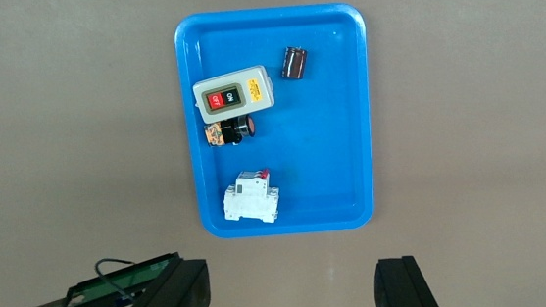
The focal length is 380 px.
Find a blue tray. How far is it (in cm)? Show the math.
Location: (312, 137)
Opposite edges: (268, 9), (284, 233)
Size in the image = sqrt((284 - 268)^2 + (233 - 9)^2) = 225 px
Real size ≈ 32.9 cm
Distance = focal length * real size / size in the image = 380 * 32.9 / 225 = 55.6 cm
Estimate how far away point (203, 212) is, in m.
0.574
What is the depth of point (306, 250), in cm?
62.3
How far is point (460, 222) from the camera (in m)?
0.618
